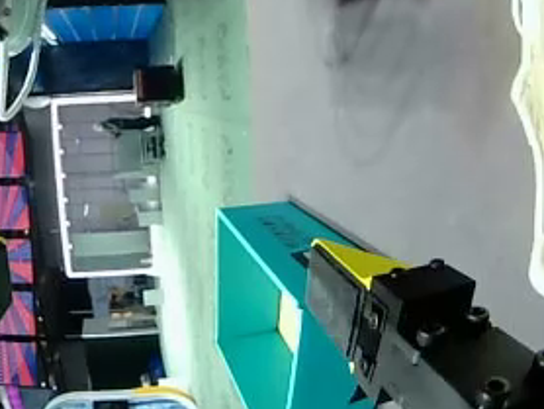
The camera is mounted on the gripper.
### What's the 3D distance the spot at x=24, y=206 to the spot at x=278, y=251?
6188 millimeters

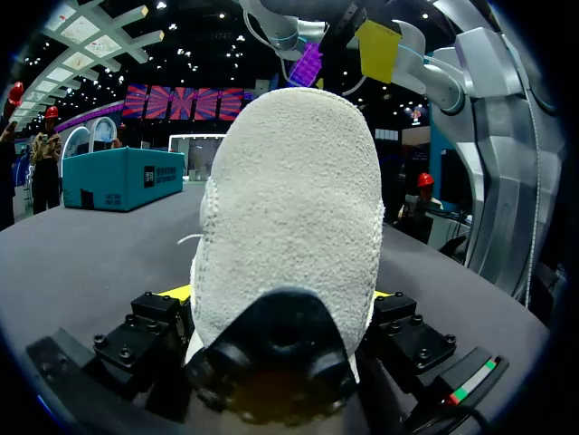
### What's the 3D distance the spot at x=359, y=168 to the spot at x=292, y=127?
27 millimeters

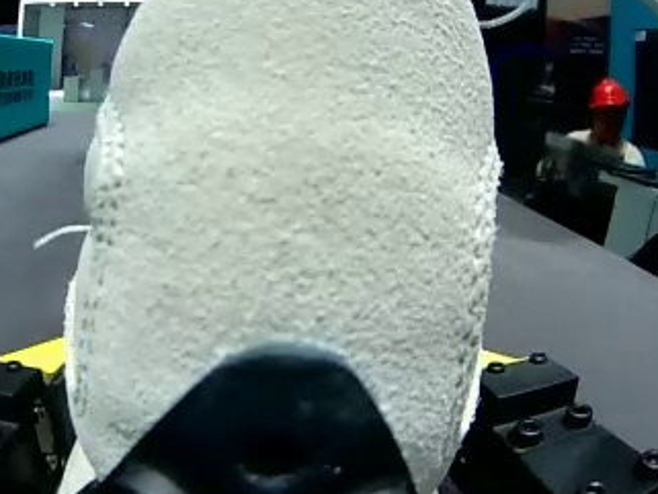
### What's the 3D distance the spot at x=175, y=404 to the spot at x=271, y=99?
39 millimeters

